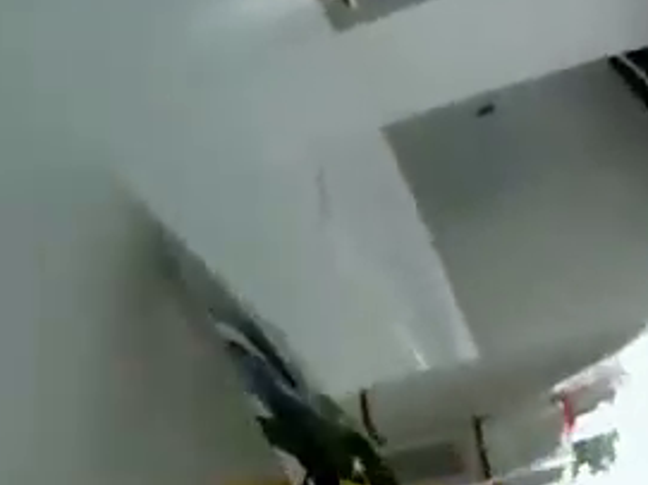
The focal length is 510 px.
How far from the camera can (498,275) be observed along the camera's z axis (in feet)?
8.907

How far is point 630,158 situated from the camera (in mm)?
2756

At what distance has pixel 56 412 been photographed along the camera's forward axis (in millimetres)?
106

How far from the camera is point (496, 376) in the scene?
20.6 cm

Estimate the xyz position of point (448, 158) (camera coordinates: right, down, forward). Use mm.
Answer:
(826, -557, 3270)

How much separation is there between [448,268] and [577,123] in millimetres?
1389

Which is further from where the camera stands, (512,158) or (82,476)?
(512,158)

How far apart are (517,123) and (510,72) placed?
698 mm

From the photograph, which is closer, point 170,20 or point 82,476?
point 82,476

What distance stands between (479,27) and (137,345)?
2666 mm

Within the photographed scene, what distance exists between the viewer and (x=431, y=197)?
124.44 inches

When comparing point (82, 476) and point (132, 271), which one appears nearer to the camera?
point (82, 476)

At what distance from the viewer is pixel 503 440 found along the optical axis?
198 millimetres

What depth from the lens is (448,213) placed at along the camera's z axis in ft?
10.002

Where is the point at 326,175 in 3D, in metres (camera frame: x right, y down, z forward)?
(0.002, -0.059, 0.445)

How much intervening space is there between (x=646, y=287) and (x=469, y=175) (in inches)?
52.13

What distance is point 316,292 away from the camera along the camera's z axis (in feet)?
1.044
